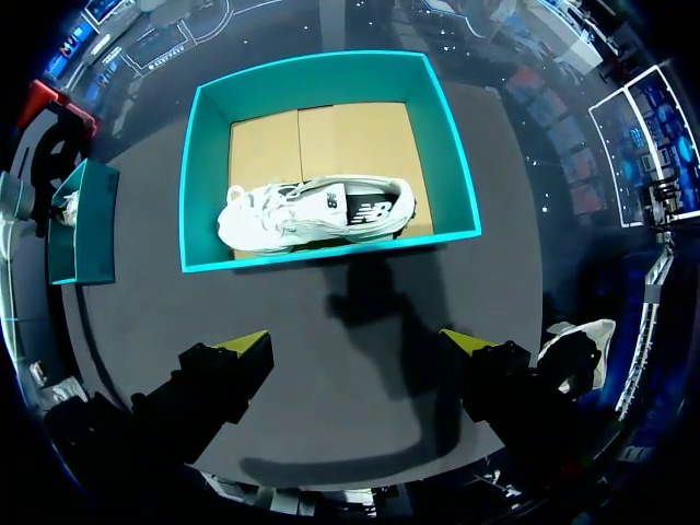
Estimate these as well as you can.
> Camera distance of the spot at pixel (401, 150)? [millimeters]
~385 millimeters.
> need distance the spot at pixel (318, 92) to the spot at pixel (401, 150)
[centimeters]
~18.5 centimeters.
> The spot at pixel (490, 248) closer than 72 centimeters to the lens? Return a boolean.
True
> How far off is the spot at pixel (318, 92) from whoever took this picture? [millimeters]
~337 millimeters.
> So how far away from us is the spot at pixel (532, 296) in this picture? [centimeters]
~39.4 centimeters.
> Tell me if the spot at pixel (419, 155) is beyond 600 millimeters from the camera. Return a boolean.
False
